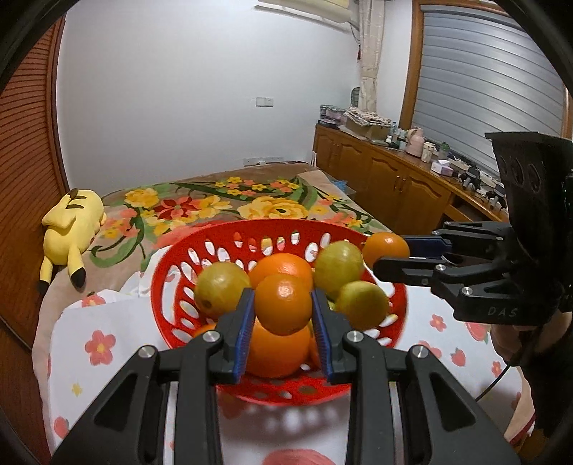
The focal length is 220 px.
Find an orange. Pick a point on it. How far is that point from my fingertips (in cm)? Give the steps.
Where the fingertips would meet: at (283, 294), depth ≈ 13.1 cm
Orange: at (284, 303), depth ≈ 10.6 cm
Forward = object depth − fingertip depth = 10.6 − 13.1 = -2.5 cm
Right of the fingertips ≈ 0.0 cm
Down from the fingertips ≈ -0.2 cm
Straight-line distance = √(forward² + right² + down²) = √((-2.5)² + 0.0² + (-0.2)²) = 2.5 cm
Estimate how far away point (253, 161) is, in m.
2.072
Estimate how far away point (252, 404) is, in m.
0.178
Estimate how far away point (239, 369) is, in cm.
7.1
